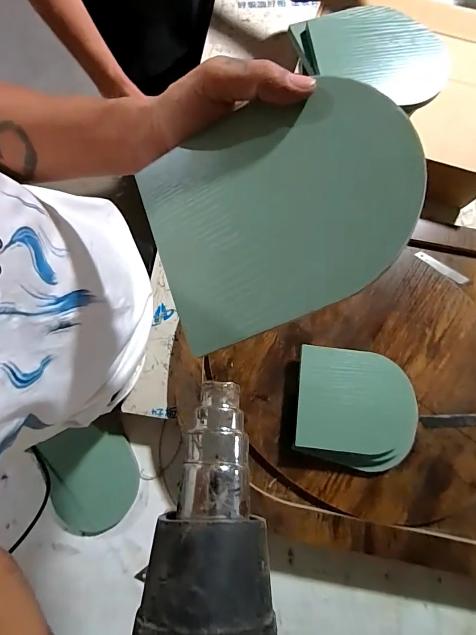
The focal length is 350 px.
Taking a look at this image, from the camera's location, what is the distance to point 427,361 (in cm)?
57.4

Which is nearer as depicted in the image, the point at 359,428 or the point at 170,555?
the point at 170,555

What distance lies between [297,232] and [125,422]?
0.534m

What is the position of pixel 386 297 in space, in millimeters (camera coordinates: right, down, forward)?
(256, -37, 596)

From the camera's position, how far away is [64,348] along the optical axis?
312mm

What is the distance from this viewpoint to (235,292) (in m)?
0.226

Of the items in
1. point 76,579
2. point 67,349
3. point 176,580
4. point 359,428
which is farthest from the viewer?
point 76,579

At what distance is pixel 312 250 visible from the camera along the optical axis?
21.1 centimetres

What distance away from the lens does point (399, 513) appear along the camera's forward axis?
0.533 meters

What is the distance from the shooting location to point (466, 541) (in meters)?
0.530

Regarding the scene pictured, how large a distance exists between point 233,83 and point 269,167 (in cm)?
5.4

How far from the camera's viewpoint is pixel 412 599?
580 millimetres

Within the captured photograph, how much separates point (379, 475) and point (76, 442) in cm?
50.6

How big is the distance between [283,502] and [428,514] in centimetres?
21.9

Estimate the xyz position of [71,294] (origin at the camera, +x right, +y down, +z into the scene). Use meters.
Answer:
(-0.150, -0.022, 0.312)

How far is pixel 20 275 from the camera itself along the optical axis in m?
0.241

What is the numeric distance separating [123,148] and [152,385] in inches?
16.10

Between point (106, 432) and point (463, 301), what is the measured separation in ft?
2.177

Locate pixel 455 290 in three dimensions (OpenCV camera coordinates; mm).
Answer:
(377, -49, 599)

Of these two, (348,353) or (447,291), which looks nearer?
(348,353)

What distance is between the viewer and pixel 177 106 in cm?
22.7

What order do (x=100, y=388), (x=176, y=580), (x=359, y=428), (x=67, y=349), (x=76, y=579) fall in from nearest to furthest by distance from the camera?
(x=176, y=580) → (x=67, y=349) → (x=100, y=388) → (x=359, y=428) → (x=76, y=579)
